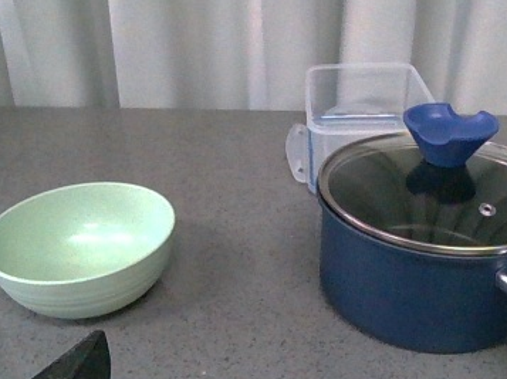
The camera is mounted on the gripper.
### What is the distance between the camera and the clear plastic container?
0.732 meters

